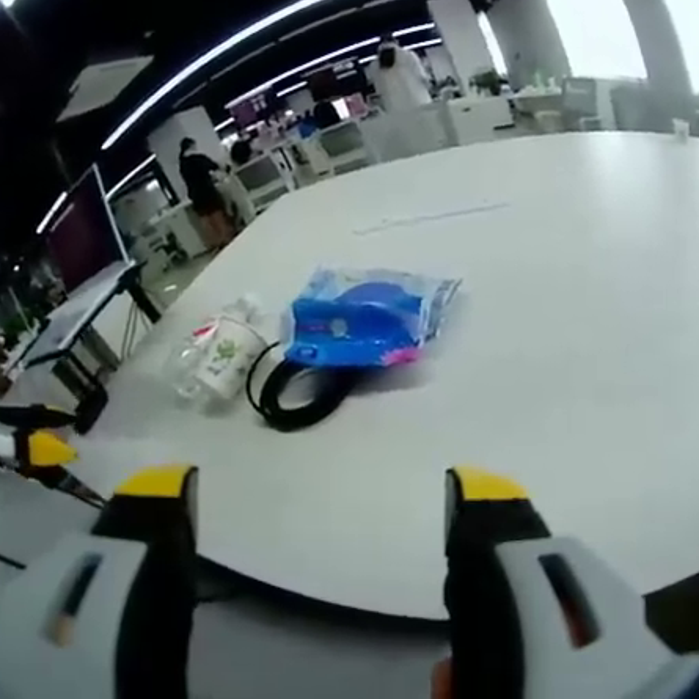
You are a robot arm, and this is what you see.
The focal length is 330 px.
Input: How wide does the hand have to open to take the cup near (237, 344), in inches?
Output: around 2 inches
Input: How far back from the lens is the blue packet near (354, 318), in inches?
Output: around 13 inches
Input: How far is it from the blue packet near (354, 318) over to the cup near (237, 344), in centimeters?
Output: around 13 centimeters
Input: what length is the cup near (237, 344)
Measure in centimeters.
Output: around 9 centimeters
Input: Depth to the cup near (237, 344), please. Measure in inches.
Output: around 14 inches
